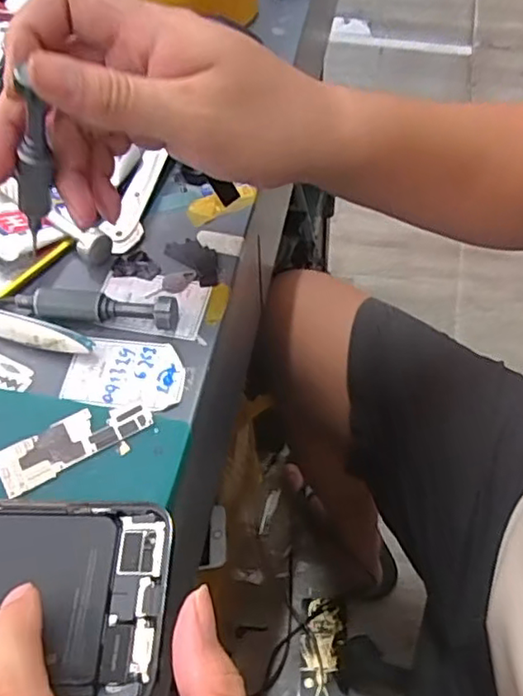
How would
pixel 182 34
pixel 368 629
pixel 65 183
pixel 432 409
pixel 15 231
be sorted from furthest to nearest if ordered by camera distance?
pixel 368 629 → pixel 432 409 → pixel 15 231 → pixel 65 183 → pixel 182 34

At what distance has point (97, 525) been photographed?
9.53 inches

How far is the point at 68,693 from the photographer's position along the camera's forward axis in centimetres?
20.9

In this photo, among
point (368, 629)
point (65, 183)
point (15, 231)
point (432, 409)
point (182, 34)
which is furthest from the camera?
point (368, 629)

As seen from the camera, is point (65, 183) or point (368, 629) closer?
point (65, 183)

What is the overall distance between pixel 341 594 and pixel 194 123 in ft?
2.708

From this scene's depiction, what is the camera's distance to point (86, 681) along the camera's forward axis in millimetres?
210

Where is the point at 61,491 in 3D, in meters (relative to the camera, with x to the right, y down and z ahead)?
(-0.083, 0.062, 0.257)

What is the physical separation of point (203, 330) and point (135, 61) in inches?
5.02

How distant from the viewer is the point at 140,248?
0.363 m

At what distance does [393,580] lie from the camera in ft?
3.031

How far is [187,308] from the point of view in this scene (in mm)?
338

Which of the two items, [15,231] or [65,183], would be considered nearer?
[65,183]

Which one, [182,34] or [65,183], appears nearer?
[182,34]

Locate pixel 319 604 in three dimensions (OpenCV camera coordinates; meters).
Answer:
(0.090, 0.400, 0.912)

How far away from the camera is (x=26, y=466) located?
265 millimetres

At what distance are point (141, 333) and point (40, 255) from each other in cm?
7.7

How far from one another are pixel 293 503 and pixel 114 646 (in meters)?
0.820

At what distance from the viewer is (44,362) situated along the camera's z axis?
0.318m

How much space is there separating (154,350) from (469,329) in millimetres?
1024

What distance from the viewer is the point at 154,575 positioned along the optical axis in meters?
0.231

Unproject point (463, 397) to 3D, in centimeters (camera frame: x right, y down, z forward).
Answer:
(18.5, 4.8, 55.1)
